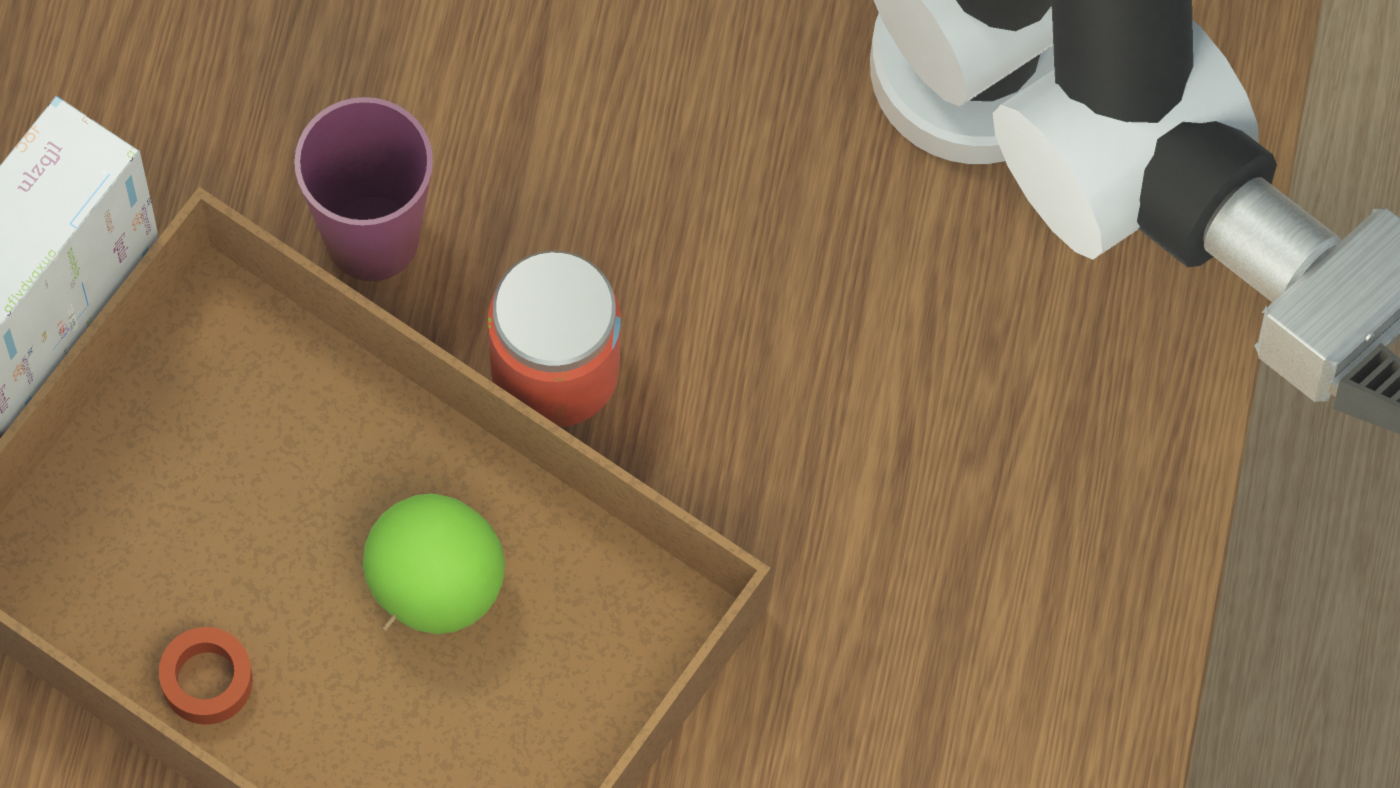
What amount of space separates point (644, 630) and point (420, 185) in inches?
10.78

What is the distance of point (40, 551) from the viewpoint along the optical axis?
277.6cm

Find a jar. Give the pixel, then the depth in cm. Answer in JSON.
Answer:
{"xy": [555, 336], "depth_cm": 271.9}

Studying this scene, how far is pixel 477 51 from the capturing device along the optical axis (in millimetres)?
2884

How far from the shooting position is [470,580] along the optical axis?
106.57 inches

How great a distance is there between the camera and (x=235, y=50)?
2881mm

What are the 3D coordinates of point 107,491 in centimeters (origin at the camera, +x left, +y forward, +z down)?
(32.6, 278.8, 5.4)

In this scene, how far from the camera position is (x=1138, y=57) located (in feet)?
8.162

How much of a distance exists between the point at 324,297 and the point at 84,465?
16.3cm

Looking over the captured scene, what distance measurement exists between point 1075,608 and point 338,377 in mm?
428

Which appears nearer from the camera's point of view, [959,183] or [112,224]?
[112,224]

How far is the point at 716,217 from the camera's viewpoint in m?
2.853

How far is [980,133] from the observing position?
2835mm

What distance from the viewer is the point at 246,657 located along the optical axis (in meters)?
2.739

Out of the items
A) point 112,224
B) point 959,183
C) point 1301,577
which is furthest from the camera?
point 1301,577

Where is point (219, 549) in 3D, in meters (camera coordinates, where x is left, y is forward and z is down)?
(0.264, 2.779, 0.085)

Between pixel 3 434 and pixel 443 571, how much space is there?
0.828 ft
